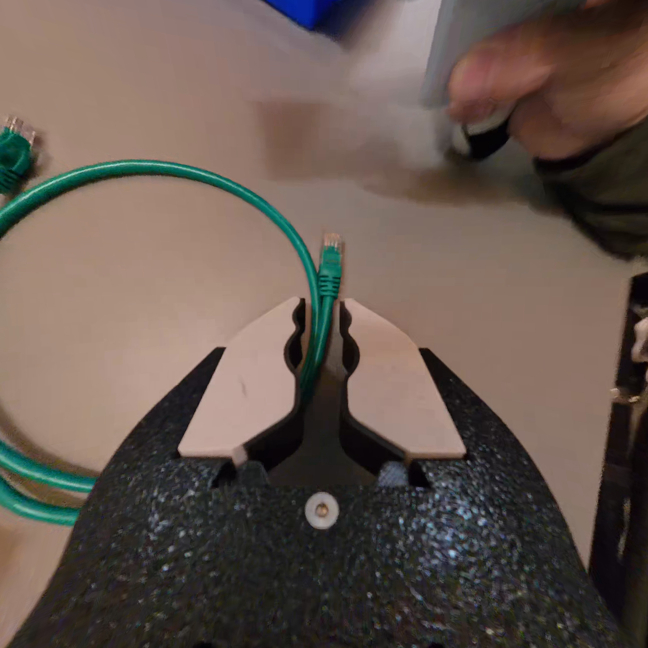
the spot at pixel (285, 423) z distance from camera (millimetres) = 68
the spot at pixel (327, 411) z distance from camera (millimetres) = 148
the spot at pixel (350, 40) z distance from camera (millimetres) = 193
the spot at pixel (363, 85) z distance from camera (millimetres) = 189
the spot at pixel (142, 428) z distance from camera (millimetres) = 67
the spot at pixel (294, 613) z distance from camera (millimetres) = 38
